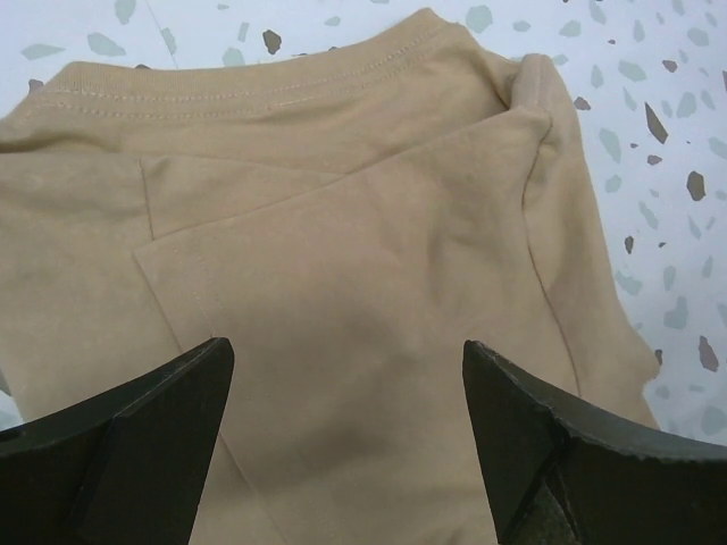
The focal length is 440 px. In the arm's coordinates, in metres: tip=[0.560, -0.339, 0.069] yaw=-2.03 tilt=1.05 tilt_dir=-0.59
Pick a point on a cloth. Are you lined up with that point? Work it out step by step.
Cloth: at (359, 209)
Spot straight below the gripper: (326, 352)
Gap right in the image ≈ 0.014 m
Gap up in the image ≈ 0.066 m
Image right, in the arm's axes = (cos(yaw), sin(yaw)) = (cos(-2.03), sin(-2.03)) = (-0.443, -0.896)
Image up, in the arm's axes = (-sin(yaw), cos(yaw)) = (0.896, -0.443)
Move = gap right × image right + gap up × image up = 0.014 × (-0.443, -0.896) + 0.066 × (0.896, -0.443) = (0.053, -0.042) m
Goal = tip + move = (0.560, -0.339) + (0.053, -0.042) = (0.613, -0.381) m
Distance to move = √(0.053² + (-0.042)²) = 0.068 m
Lined up (within 0.02 m)? 0.068 ≥ 0.02, so no
